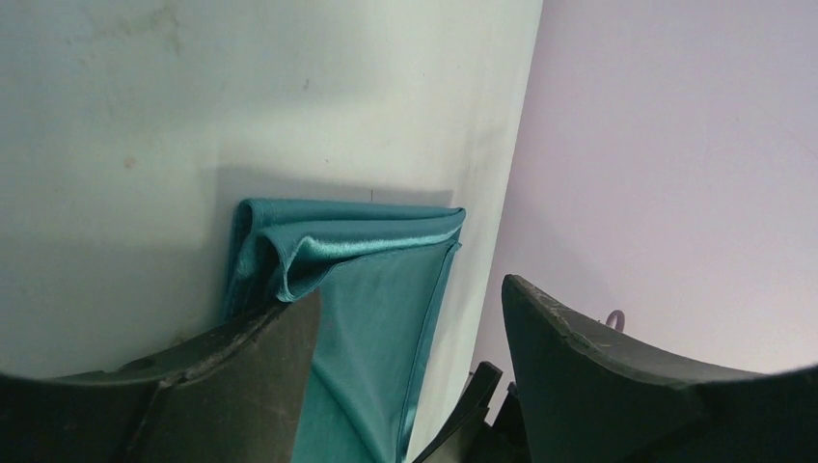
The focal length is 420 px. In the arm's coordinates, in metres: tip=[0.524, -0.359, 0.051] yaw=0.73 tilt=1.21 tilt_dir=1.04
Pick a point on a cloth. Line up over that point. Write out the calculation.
Cloth: pixel (368, 251)
Where the gripper would land: (344, 266)
Offset right in the picture ≈ 0.017 m
Offset up in the picture ≈ -0.004 m
Picture right, in the arm's axes = (cos(yaw), sin(yaw)) = (cos(0.73), sin(0.73)) = (0.745, 0.667)
Picture up, in the arm's axes = (-sin(yaw), cos(yaw)) = (-0.667, 0.745)
Move = offset right × picture right + offset up × picture up = 0.017 × (0.745, 0.667) + (-0.004) × (-0.667, 0.745) = (0.015, 0.008) m
Target = tip + move = (0.524, -0.359) + (0.015, 0.008) = (0.539, -0.351) m
Distance to move = √(0.015² + 0.008²) = 0.017 m
Lined up before moving (within 0.02 m)? 0.017 < 0.02, so yes
